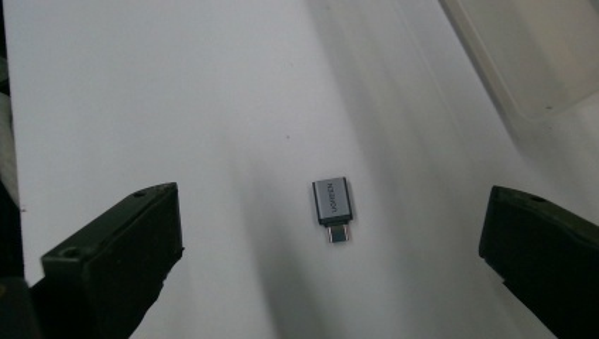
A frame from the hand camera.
How far is the spot at pixel (298, 295) from me, looking through this camera? Answer: 127 mm
How far does the camera sit from the small grey USB adapter? Answer: 128 mm
The spot at pixel (310, 130) is how far from the spot at pixel (212, 81)? Answer: 56 mm
